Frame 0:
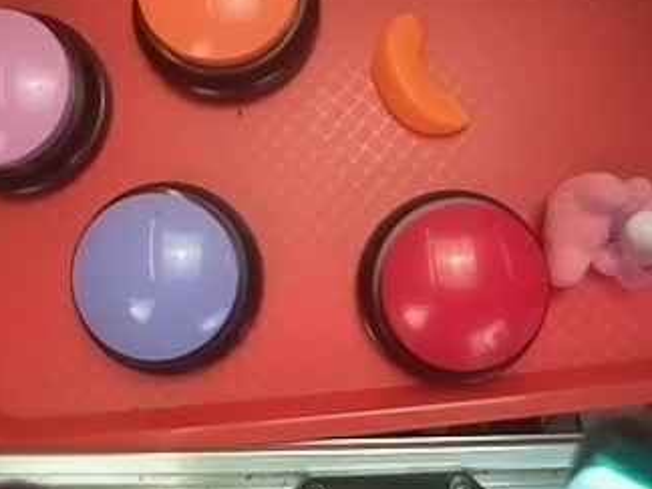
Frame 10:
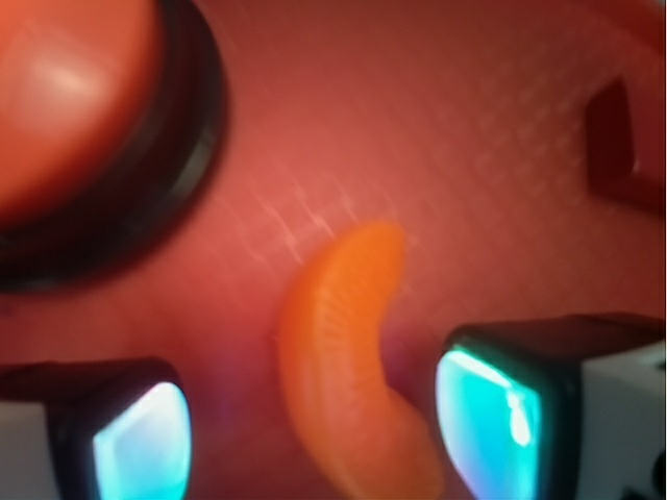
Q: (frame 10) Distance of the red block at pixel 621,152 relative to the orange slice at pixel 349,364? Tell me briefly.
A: approx 3.3 inches
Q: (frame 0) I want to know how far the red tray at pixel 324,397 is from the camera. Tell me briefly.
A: About 11.9 inches from the camera.
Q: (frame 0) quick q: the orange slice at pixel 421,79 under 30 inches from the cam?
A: Yes
